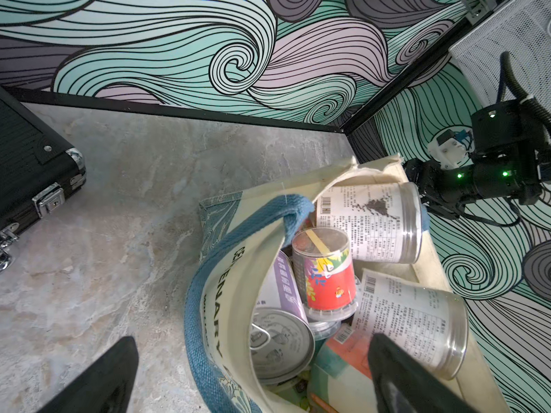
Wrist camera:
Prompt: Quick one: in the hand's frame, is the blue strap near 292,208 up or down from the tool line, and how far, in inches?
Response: Up: 1.0in.

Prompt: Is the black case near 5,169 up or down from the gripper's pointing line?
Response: Up.

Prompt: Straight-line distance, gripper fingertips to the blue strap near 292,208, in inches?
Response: 2.8in.

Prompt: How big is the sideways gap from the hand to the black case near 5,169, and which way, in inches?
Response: Left: 8.8in.

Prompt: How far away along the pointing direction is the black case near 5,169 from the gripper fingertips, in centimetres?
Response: 14.0cm.

